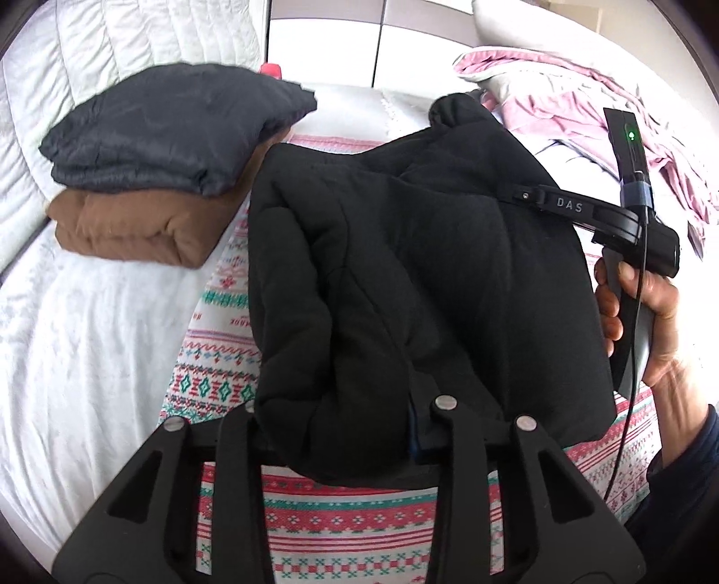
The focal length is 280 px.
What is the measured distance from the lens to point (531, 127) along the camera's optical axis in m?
0.402

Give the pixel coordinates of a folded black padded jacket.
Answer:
[427,279]

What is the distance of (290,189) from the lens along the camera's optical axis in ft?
0.430

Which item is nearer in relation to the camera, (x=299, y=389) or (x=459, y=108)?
(x=299, y=389)

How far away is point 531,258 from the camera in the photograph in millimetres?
161

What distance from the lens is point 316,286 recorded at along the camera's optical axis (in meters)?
0.107

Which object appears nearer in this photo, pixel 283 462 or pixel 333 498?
pixel 283 462

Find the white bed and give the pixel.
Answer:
[68,360]

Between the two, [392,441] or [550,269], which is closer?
[392,441]

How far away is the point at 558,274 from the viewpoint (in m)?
0.153

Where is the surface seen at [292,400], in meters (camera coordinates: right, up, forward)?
(-0.018, -0.036, 0.080)

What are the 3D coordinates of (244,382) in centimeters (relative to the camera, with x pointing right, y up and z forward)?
(-7.9, -7.3, 18.8)

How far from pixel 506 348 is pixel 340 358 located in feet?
0.364

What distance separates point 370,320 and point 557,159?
625mm

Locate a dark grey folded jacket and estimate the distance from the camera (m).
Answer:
(175, 135), 0.204 m

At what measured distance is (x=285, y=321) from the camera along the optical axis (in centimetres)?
9.3

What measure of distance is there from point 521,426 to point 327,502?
140 mm

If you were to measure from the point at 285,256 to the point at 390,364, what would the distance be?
5.8 centimetres

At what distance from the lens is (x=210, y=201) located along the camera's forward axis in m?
0.252

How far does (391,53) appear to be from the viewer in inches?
56.04
